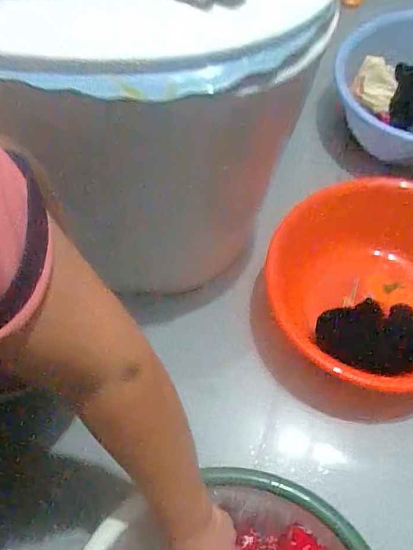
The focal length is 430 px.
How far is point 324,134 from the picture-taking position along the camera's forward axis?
89.2 centimetres

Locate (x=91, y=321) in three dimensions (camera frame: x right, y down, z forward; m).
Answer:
(-0.075, 0.033, 0.276)

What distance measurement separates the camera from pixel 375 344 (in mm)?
648

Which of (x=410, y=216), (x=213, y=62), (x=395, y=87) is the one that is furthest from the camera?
(x=395, y=87)

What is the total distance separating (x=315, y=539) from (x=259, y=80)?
500mm

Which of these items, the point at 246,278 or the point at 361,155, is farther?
the point at 361,155

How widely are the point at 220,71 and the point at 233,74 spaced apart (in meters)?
0.013

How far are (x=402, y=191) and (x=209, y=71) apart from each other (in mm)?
415

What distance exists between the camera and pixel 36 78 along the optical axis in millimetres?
426

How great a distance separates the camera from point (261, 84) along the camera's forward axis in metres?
0.447

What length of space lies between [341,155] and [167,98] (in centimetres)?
57.9

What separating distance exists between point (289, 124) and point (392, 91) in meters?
0.377

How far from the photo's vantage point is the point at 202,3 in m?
0.449

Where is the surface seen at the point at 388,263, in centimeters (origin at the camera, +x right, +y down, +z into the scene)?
(30.3, -0.8, 74.5)

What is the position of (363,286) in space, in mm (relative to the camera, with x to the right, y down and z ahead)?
(267, 30, 748)

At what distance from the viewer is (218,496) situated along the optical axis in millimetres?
483

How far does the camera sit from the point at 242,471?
48.6 centimetres

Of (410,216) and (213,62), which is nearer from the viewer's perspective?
(213,62)

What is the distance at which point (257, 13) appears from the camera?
0.872 metres

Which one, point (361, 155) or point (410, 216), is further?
point (361, 155)

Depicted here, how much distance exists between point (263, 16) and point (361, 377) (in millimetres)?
674

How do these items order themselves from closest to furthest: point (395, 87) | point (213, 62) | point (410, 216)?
1. point (213, 62)
2. point (410, 216)
3. point (395, 87)

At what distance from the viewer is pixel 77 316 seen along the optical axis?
0.894 ft
